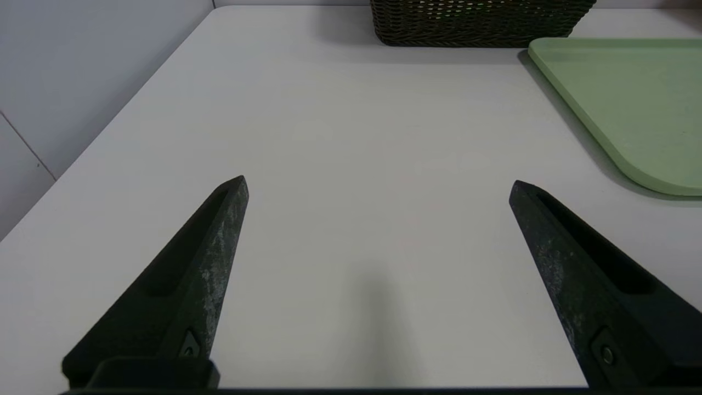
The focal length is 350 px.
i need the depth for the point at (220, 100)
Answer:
34.6 centimeters
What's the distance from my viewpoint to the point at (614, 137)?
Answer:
29.5 centimeters
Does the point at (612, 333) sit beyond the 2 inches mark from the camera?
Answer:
Yes
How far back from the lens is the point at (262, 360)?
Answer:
17.0 centimeters
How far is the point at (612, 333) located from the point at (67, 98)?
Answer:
37.5 centimeters
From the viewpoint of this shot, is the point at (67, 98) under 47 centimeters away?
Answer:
Yes
